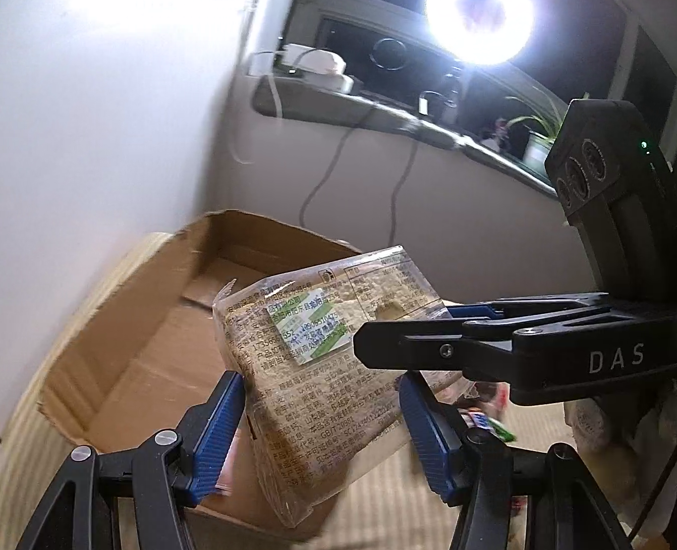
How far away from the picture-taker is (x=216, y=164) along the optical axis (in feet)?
1.85

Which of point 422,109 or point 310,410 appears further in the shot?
point 422,109

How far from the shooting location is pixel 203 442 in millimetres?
68

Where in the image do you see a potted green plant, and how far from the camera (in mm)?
(537, 138), 626 mm

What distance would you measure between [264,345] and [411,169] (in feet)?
1.83

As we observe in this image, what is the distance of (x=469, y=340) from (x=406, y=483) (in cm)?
16.0

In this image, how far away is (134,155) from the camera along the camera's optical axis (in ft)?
0.90

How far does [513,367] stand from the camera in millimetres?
70

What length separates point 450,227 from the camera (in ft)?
2.18

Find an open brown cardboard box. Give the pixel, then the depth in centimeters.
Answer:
[138, 344], 19.8 centimeters

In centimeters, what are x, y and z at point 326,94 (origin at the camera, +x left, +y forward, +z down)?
(1.9, 51.4, -34.1)

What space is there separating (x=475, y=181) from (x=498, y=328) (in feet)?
2.00

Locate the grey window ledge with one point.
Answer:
(381, 112)

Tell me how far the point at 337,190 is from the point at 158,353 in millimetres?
480

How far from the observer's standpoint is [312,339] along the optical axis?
12.4cm

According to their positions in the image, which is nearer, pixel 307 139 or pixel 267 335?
pixel 267 335

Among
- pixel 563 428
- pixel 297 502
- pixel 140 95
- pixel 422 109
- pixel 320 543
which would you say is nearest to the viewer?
pixel 297 502

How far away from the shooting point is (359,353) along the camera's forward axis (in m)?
0.11

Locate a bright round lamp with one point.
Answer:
(479, 11)

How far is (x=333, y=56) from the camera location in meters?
0.47

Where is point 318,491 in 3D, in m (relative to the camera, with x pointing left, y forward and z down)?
(0.007, 0.096, 0.081)
